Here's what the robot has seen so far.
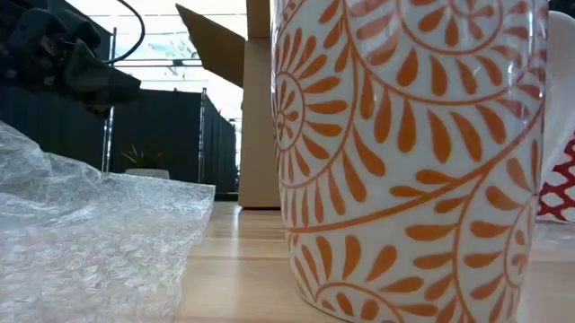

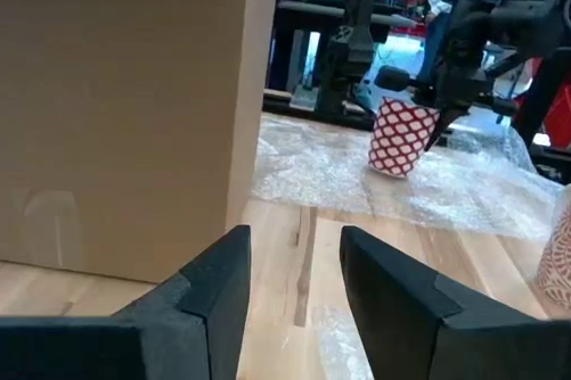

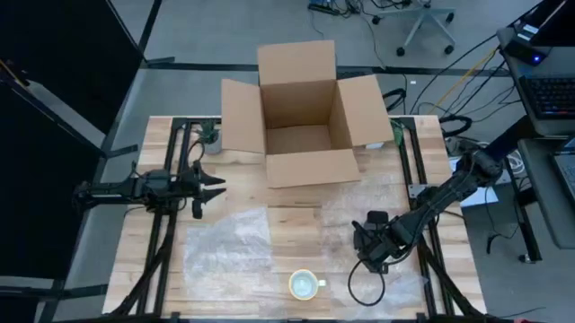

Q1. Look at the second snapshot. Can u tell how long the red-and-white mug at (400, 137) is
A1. It comes to about 11.3 centimeters.

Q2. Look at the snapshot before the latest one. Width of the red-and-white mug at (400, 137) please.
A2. Around 7.7 centimeters, I'd say.

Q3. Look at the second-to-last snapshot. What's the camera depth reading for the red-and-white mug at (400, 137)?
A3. Depth: 52.4 centimeters.

